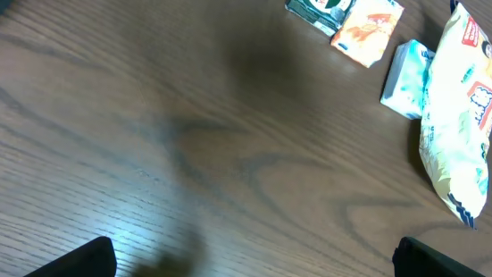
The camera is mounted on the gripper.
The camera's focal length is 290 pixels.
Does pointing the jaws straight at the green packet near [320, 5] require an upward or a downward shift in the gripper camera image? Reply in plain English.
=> Direction: up.
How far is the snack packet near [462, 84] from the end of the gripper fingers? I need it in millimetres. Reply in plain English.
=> The fingertips are 326 mm from the snack packet near [462, 84].
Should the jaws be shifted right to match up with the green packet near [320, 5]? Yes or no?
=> yes
